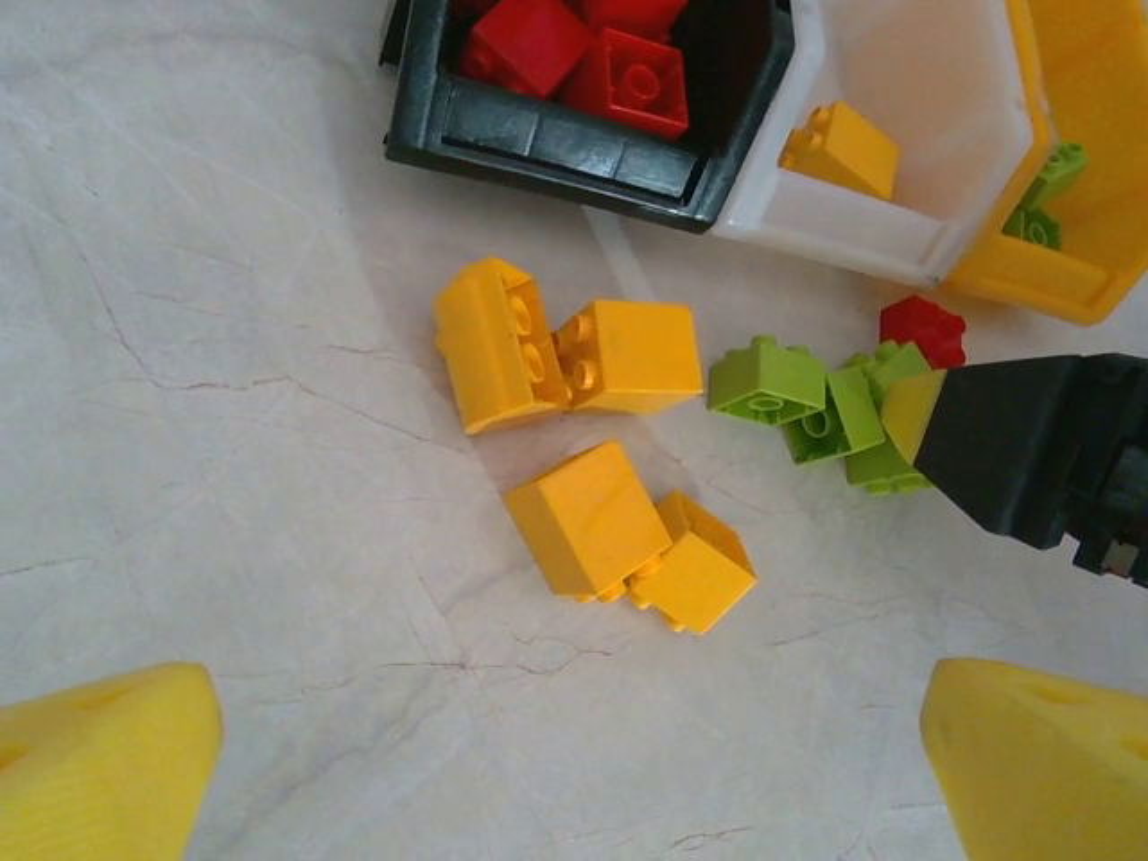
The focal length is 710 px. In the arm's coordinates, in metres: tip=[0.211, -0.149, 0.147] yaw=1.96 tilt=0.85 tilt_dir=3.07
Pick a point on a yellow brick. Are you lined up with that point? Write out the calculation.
Yellow brick: at (628, 354)
Spot straight below the gripper: (366, 666)
Error right in the image ≈ 0.070 m
Error up in the image ≈ 0.095 m
Image right, in the arm's axes = (cos(yaw), sin(yaw)) = (cos(1.96), sin(1.96)) = (-0.379, 0.925)
Image up, in the arm's axes = (-sin(yaw), cos(yaw)) = (-0.925, -0.379)
Move = error right × image right + error up × image up = 0.070 × (-0.379, 0.925) + 0.095 × (-0.925, -0.379) = (-0.114, 0.029) m
Target = tip + move = (0.211, -0.149) + (-0.114, 0.029) = (0.097, -0.120) m
Length of the move = √((-0.114)² + 0.029²) = 0.118 m
Lined up (within 0.02 m)? 0.118 ≥ 0.02, so no
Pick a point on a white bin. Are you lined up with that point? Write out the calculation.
White bin: at (930, 67)
Spot straight below the gripper: (366, 666)
Error right in the image ≈ 0.217 m
Error up in the image ≈ 0.249 m
Image right, in the arm's axes = (cos(yaw), sin(yaw)) = (cos(1.96), sin(1.96)) = (-0.379, 0.925)
Image up, in the arm's axes = (-sin(yaw), cos(yaw)) = (-0.925, -0.379)
Move = error right × image right + error up × image up = 0.217 × (-0.379, 0.925) + 0.249 × (-0.925, -0.379) = (-0.313, 0.106) m
Target = tip + move = (0.211, -0.149) + (-0.313, 0.106) = (-0.102, -0.043) m
Length of the move = √((-0.313)² + 0.106²) = 0.330 m
Lined up (within 0.02 m)? 0.330 ≥ 0.02, so no
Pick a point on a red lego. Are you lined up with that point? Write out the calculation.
Red lego: at (919, 321)
Spot straight below the gripper: (366, 666)
Error right in the image ≈ 0.232 m
Error up in the image ≈ 0.144 m
Image right, in the arm's axes = (cos(yaw), sin(yaw)) = (cos(1.96), sin(1.96)) = (-0.379, 0.925)
Image up, in the arm's axes = (-sin(yaw), cos(yaw)) = (-0.925, -0.379)
Move = error right × image right + error up × image up = 0.232 × (-0.379, 0.925) + 0.144 × (-0.925, -0.379) = (-0.221, 0.160) m
Target = tip + move = (0.211, -0.149) + (-0.221, 0.160) = (-0.010, 0.011) m
Length of the move = √((-0.221)² + 0.160²) = 0.273 m
Lined up (within 0.02 m)? 0.273 ≥ 0.02, so no
